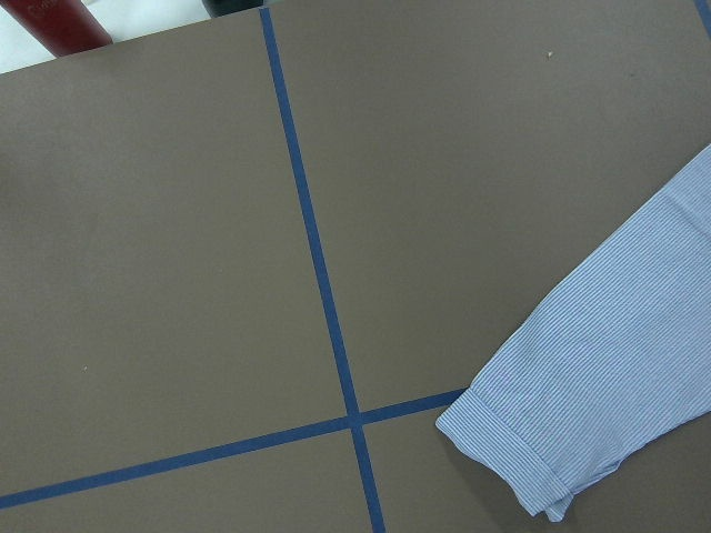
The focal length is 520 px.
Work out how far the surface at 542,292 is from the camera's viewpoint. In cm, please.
44.0 cm
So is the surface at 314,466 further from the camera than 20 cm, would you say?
Yep
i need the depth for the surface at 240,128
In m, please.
0.484 m
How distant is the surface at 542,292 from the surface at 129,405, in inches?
14.4 in
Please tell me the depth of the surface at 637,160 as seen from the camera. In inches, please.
17.9 in
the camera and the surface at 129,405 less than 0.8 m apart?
Yep
